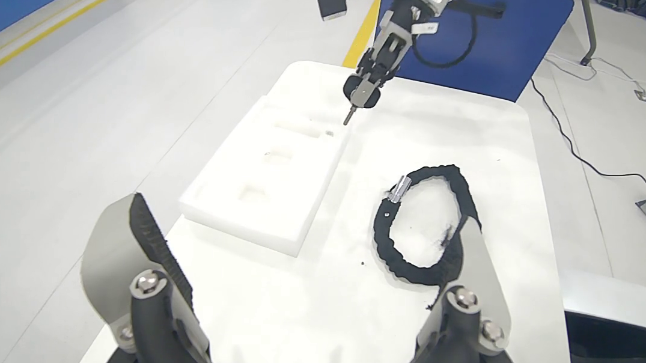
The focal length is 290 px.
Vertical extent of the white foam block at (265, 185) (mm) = 41
